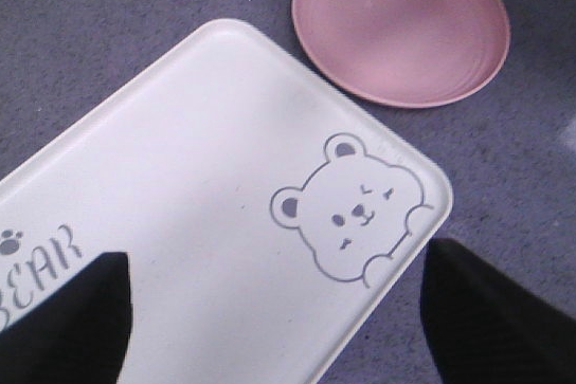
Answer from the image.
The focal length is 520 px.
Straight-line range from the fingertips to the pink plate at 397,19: 43.2 cm.
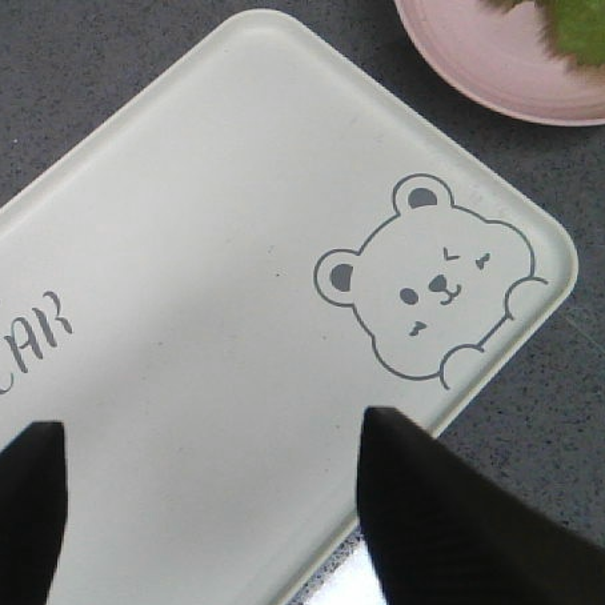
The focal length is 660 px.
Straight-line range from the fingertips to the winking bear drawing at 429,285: 28.7 cm.
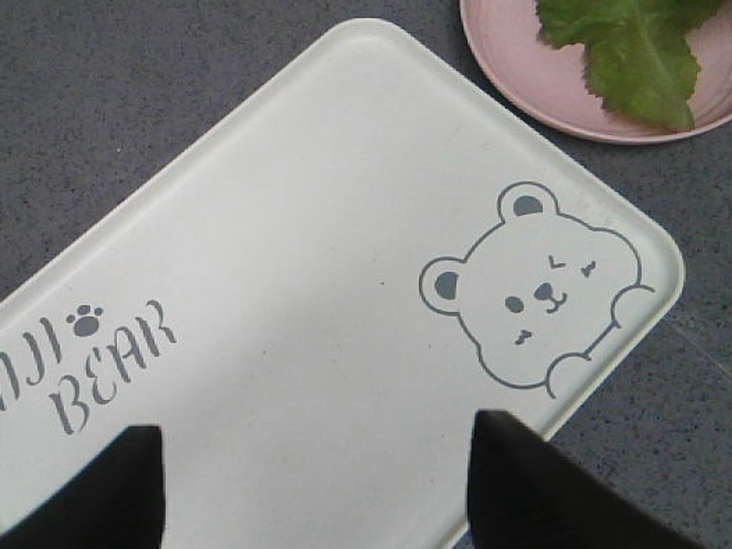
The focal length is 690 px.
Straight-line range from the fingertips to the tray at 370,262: 28.7 cm.
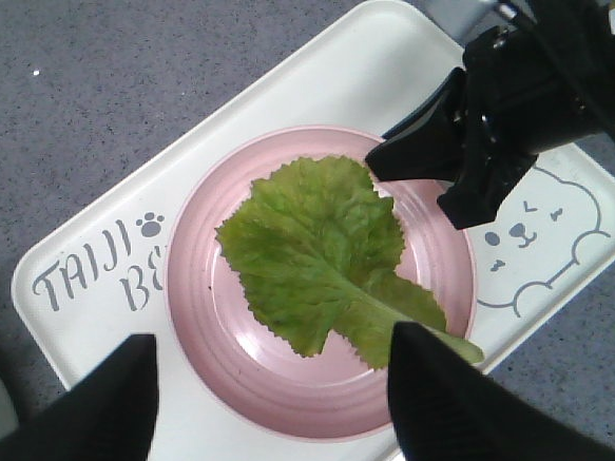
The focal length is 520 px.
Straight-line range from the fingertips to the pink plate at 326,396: 23.7 cm.
